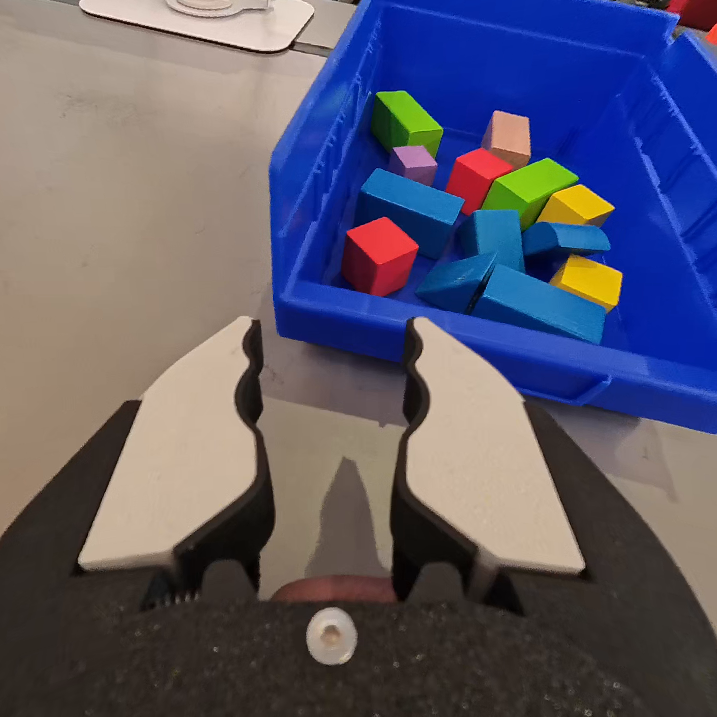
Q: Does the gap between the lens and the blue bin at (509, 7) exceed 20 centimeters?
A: yes
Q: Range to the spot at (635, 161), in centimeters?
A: 28.7 centimeters
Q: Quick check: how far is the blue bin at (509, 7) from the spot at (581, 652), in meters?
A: 0.394 meters
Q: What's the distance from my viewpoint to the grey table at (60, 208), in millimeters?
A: 246 millimeters
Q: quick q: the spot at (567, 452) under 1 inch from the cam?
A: no
